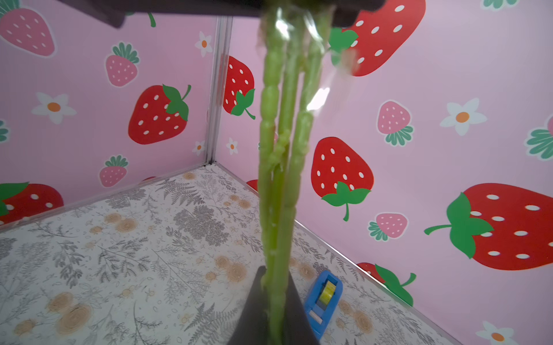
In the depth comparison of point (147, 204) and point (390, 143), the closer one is point (390, 143).
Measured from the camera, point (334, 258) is 0.54 meters away.
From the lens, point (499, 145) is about 0.35 meters away.
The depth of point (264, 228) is 0.08 meters.
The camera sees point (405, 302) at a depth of 0.51 meters.
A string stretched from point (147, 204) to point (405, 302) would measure 0.73 meters.
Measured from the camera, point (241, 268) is 0.45 meters away.
